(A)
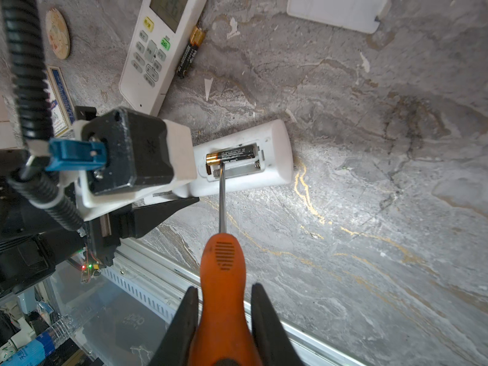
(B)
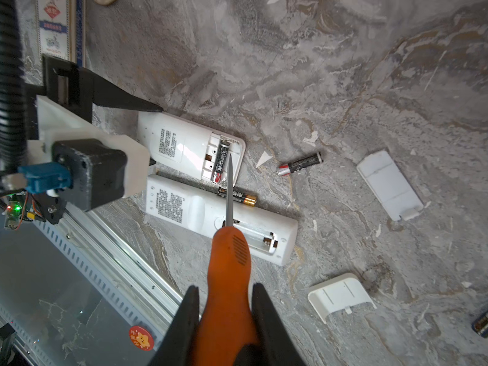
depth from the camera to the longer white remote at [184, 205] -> Around 23.2 centimeters.
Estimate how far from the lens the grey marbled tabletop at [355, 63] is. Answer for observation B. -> Somewhere near 17.9 centimeters.
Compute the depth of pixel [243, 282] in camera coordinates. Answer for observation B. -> Depth: 8.2 centimeters.
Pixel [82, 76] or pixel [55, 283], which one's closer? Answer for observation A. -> Should be pixel [82, 76].
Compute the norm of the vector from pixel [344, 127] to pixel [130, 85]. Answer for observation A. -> Approximately 21.6 centimeters.
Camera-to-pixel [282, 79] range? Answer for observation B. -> Estimated at 19.4 centimeters.
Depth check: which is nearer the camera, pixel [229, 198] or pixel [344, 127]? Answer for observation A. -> The closer one is pixel [344, 127].
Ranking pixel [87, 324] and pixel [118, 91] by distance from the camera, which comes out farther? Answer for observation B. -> Probably pixel [87, 324].
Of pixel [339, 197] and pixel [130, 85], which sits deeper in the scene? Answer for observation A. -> Pixel [130, 85] is deeper.
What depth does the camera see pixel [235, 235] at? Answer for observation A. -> The depth is 23.1 centimeters.
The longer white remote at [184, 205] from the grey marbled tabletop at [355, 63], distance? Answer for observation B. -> I get 20.7 centimeters.
